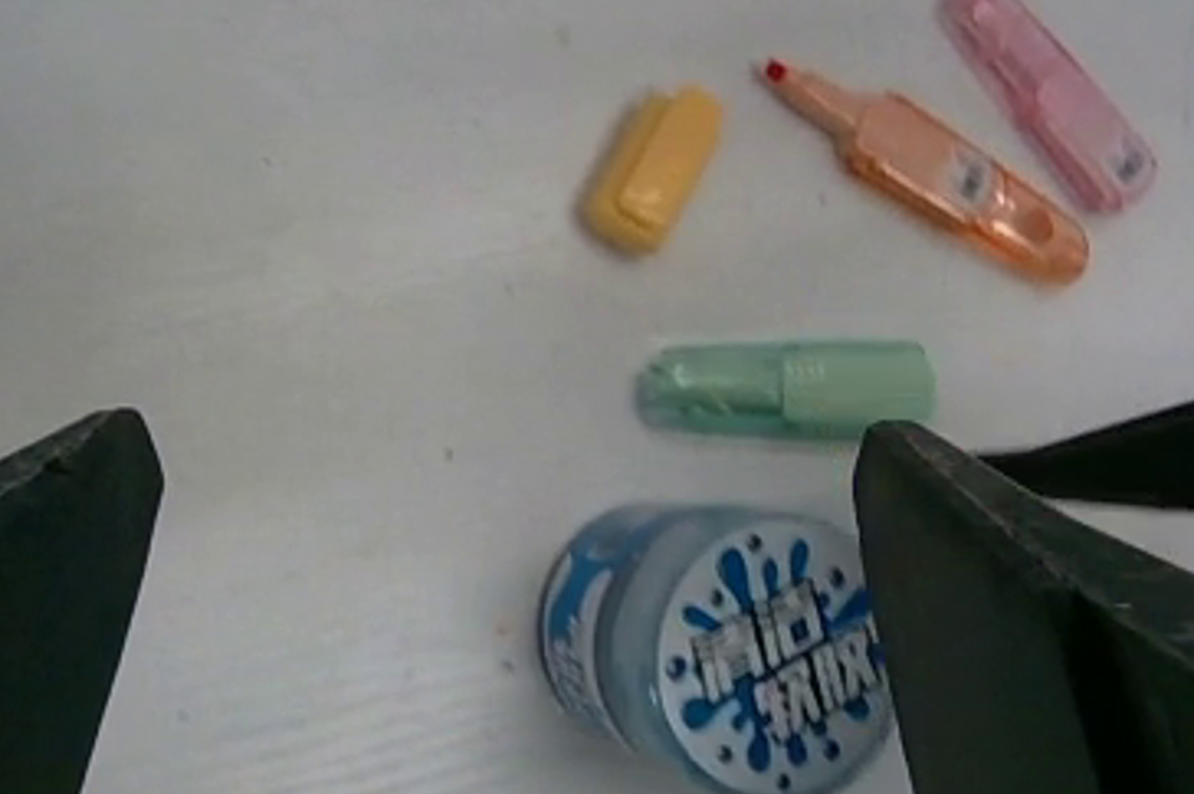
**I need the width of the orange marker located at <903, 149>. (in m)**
Just about 0.026m.

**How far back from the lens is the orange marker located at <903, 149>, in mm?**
Maybe 369mm.

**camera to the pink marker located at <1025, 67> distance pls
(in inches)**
Around 15.2in.

